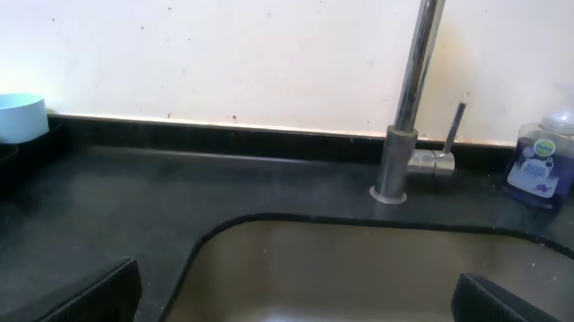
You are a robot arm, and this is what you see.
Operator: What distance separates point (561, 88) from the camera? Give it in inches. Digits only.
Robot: 17.7
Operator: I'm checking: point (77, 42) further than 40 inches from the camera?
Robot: No.
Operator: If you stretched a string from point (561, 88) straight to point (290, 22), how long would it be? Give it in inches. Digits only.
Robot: 15.6
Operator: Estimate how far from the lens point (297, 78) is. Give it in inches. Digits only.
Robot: 17.9
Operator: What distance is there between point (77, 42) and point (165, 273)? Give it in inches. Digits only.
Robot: 14.0
